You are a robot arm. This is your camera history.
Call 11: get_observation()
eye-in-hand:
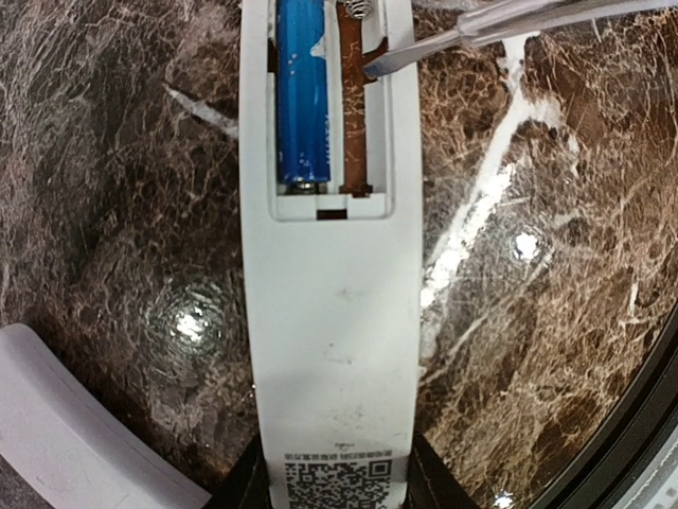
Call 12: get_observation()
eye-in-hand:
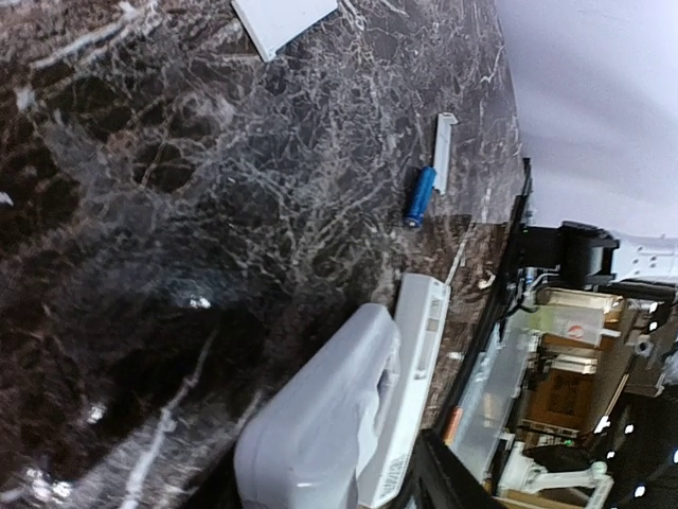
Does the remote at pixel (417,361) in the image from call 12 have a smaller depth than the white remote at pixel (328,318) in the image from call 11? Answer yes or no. no
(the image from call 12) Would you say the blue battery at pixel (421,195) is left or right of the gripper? right
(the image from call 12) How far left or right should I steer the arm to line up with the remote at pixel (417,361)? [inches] 1.9 in right
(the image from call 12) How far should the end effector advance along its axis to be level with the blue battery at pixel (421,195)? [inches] 5.7 in
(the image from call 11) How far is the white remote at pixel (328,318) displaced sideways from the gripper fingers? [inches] 0.1 in left
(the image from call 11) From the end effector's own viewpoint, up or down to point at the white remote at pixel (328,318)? up
